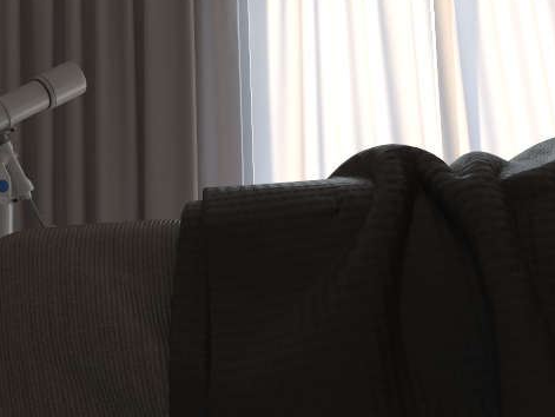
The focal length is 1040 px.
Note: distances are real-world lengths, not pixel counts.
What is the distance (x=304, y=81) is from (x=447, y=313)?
3442 mm

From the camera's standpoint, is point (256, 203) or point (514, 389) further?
point (256, 203)

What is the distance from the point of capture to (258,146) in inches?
156

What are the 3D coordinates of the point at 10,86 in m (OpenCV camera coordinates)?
(-0.99, -0.45, 3.86)

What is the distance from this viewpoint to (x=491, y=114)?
3973 mm

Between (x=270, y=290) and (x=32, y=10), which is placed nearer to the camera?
(x=270, y=290)

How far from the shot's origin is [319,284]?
2.11 feet

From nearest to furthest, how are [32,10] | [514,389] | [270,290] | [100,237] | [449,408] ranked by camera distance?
[514,389], [449,408], [270,290], [100,237], [32,10]

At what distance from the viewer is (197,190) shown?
3785 millimetres

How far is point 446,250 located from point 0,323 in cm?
29

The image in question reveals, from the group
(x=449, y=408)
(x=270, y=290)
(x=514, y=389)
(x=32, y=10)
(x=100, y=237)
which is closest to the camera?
(x=514, y=389)

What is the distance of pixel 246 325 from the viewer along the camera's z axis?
0.64 meters

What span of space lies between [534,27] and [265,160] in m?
1.17

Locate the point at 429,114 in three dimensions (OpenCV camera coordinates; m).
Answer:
(0.59, -0.37, 4.03)

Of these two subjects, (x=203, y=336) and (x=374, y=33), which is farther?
(x=374, y=33)

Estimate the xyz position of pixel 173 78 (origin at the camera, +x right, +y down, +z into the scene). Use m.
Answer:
(-0.39, -0.49, 3.88)

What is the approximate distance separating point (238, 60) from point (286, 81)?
201 millimetres

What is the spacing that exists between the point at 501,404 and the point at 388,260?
114 mm

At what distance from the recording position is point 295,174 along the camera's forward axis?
3.90 meters

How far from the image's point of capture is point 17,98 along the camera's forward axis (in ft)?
10.8

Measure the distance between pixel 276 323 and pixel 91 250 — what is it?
0.15 m

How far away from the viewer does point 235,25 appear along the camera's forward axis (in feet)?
13.0

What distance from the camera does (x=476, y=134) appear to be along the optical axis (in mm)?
4014
